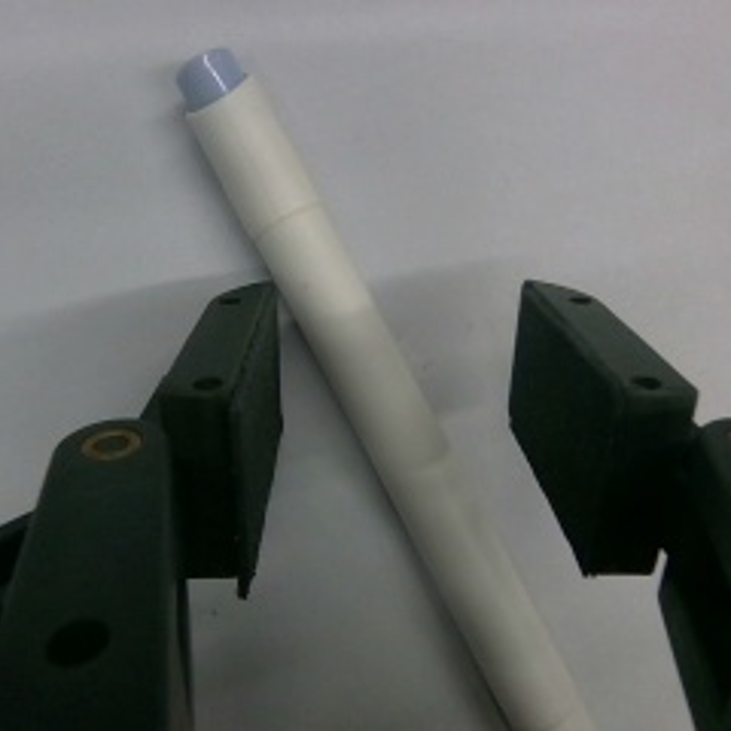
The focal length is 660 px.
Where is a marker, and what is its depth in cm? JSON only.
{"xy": [242, 141], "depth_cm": 10.6}
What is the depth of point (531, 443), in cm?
10.0
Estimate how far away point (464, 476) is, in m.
0.115
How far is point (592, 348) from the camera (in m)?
0.082
